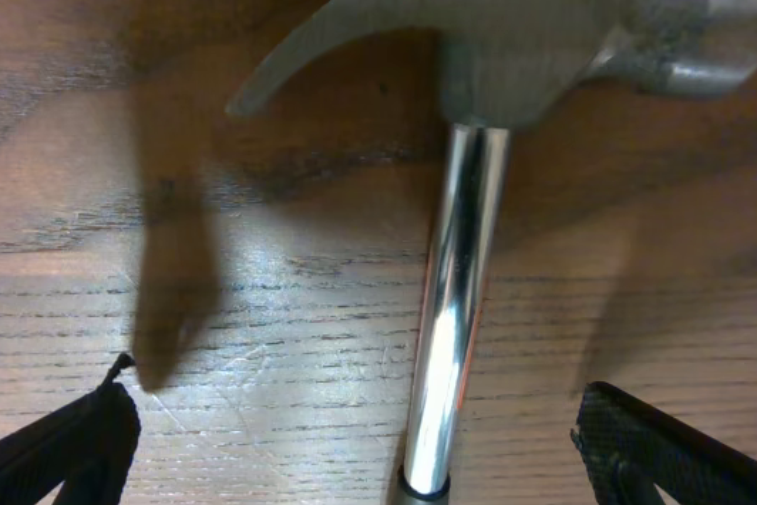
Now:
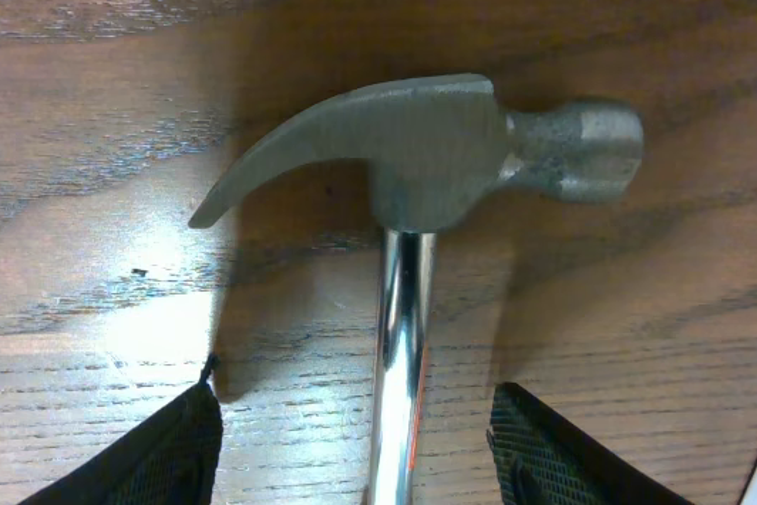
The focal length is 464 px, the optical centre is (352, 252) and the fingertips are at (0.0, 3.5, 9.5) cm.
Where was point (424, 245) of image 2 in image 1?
[496, 146]
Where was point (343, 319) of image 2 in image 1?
[391, 242]
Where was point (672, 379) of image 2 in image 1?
[753, 323]
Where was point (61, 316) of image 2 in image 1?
[81, 233]
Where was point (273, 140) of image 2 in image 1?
[331, 3]
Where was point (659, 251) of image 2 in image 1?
out of view
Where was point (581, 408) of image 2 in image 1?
[646, 353]
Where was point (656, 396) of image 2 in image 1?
[733, 342]
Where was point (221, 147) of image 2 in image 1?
[259, 32]
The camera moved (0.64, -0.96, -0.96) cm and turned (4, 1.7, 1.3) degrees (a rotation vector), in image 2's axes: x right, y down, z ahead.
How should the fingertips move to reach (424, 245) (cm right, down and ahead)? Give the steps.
Match in image 1: (496, 146)
Lens distortion: small
With the camera's turn undone = (496, 146) rotated by (-4, -1.7, -1.3) degrees = (477, 177)
Shift in y = 177 - 245 = -68 px
Pixels from centre = 177 - 252 = -75 px
Depth = (focal length × move down - pixels from centre × move ahead) / shift = (464 × (-0.96) - (-75) × (-0.96)) / (-68) = (-445.44 - 72) / (-68) = -517.44 / (-68) = 7.6 cm
Right of the camera = (x - centre x) × depth / focal length = (424 - 352) × 7.6 / 464 = 1.2 cm
Down from the camera = (y - centre y) × depth / focal length = (245 - 252) × 7.6 / 464 = -0.1 cm
From the fingertips = (right, down, depth) - fingertips = (1.2, -0.1, 7.6) - (0.0, 3.5, 9.5) = (1.2, -3.6, -1.9) cm
Would the fingertips close on that exact spot? no
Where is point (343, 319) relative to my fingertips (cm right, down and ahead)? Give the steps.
Match in image 1: (391, 242)
Lens distortion: small
With the camera's turn undone = (391, 242) rotated by (-4, -1.7, -1.3) degrees = (377, 274)
Shift in y = 274 - 319 = -45 px
Pixels from centre = 274 - 252 = 22 px
Depth = (focal length × move down - pixels from centre × move ahead) / shift = (464 × (-0.96) - 22 × (-0.96)) / (-45) = (-445.44 - (-21.12)) / (-45) = -424.32 / (-45) = 9.4 cm
Right of the camera = (x - centre x) × depth / focal length = (343 - 352) × 9.4 / 464 = -0.2 cm
Down from the camera = (y - centre y) × depth / focal length = (319 - 252) × 9.4 / 464 = 1.4 cm
From the fingertips = (right, down, depth) - fingertips = (-0.2, 1.4, 9.4) - (0.0, 3.5, 9.5) = (-0.2, -2.1, -0.1) cm
Would the fingertips close on that exact spot? no
